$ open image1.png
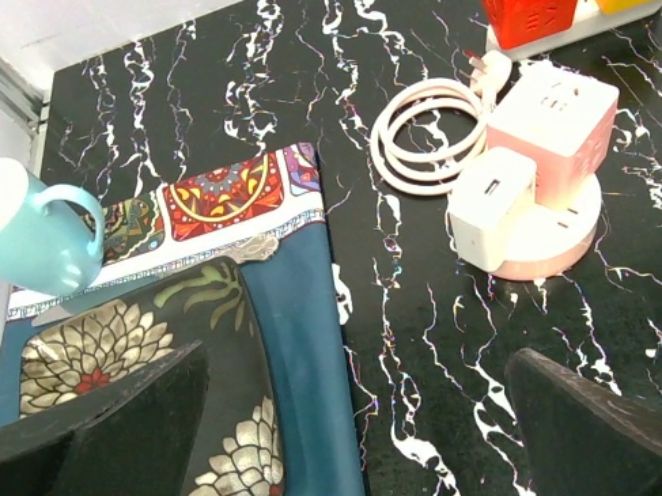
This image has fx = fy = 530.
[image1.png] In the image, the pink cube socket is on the right.
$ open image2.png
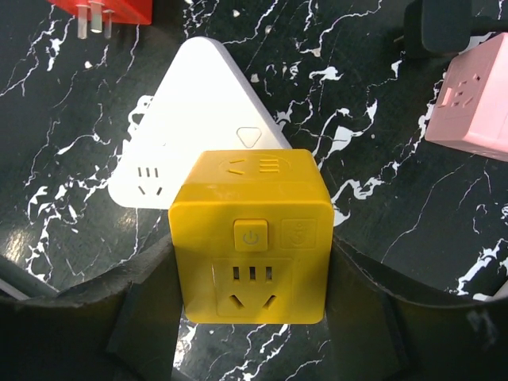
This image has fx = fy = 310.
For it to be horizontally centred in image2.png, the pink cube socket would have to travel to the left.
